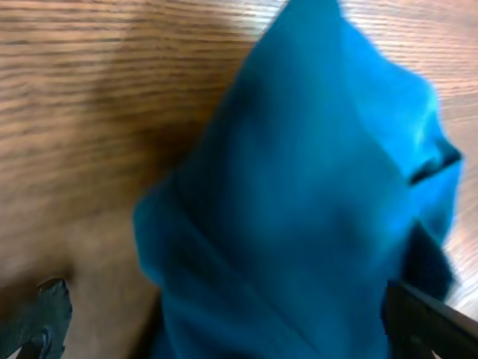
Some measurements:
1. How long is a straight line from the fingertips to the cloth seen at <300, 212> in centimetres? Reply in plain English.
Looks like 3.5 centimeters.
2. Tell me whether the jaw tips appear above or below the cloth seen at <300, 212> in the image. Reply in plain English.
The jaw tips appear below the cloth seen at <300, 212> in the image.
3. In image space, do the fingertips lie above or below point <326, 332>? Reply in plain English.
The fingertips appear above point <326, 332> in the image.
